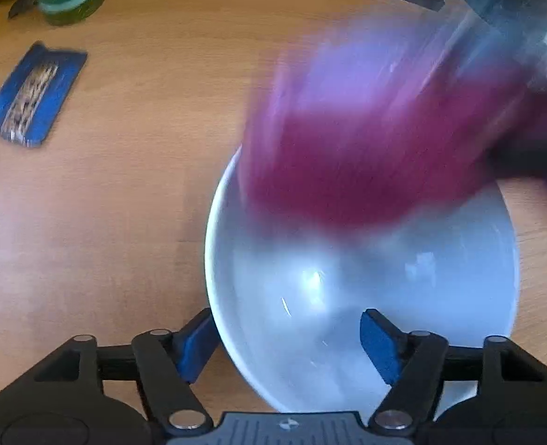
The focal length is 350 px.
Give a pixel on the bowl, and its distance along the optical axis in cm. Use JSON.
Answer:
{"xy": [419, 285], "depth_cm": 16.4}

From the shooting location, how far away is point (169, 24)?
0.21 metres

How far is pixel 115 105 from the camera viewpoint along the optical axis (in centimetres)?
19.6

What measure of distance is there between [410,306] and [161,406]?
137mm

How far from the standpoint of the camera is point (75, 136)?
188mm

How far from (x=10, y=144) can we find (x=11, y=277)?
90 mm

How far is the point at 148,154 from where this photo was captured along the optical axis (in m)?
0.19

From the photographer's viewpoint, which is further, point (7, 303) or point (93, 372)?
point (7, 303)

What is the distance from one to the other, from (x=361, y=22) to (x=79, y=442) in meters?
0.29

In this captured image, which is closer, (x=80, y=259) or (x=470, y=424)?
(x=470, y=424)

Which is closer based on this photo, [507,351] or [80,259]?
[507,351]

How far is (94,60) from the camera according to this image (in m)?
0.20

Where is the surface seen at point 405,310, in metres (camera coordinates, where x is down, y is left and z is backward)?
(0.045, -0.066, -0.163)

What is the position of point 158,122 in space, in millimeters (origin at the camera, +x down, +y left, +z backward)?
(-60, 71, -198)

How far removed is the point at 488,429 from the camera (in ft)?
0.15

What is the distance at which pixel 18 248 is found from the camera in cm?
16.9

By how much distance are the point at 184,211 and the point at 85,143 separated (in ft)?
0.26

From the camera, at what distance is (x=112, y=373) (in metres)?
0.08
